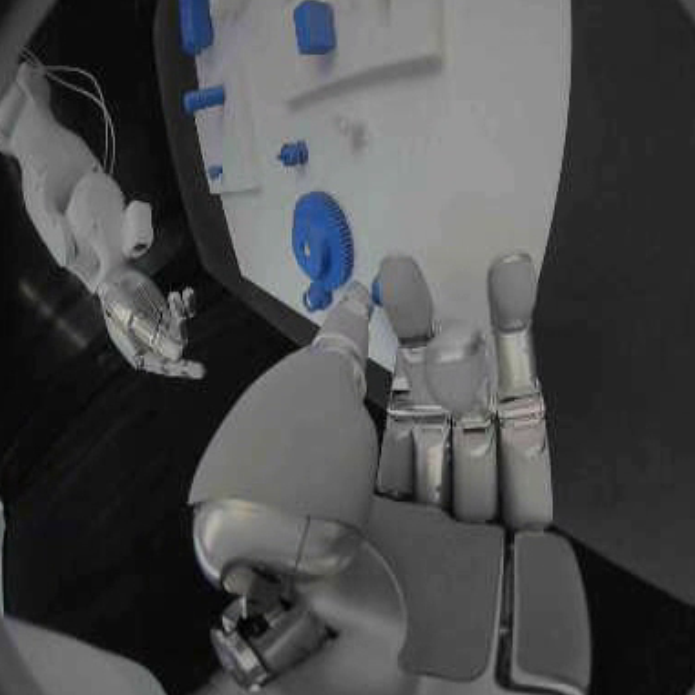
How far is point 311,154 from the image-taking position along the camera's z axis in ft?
0.51

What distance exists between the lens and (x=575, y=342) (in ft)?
0.29

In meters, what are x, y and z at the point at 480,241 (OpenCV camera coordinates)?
(0.063, -0.041, 0.104)

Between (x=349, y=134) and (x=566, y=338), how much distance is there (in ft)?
0.46

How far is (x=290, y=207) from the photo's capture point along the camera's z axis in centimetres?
20.2

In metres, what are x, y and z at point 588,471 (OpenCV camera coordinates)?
(0.146, 0.061, 0.099)

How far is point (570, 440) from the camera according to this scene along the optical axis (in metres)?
0.10

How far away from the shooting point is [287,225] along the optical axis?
21.8 centimetres

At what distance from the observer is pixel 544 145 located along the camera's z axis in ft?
0.21

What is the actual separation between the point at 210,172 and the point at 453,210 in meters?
0.27

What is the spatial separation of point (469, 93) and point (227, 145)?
236mm

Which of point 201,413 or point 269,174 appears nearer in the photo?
point 269,174

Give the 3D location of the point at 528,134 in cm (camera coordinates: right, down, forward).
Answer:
(6.9, -6.9, 6.8)

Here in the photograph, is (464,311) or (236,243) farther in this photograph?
(236,243)

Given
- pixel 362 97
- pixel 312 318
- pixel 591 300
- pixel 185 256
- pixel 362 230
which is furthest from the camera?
pixel 185 256

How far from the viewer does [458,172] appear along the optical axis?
96mm

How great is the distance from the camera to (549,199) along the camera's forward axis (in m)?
0.07

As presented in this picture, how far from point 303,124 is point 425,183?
0.324 ft

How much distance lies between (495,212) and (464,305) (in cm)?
4.5

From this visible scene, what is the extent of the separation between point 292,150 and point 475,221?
0.412 ft

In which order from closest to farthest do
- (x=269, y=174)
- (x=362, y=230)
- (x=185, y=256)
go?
(x=362, y=230) → (x=269, y=174) → (x=185, y=256)

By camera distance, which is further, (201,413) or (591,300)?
(201,413)

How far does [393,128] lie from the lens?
0.11 metres
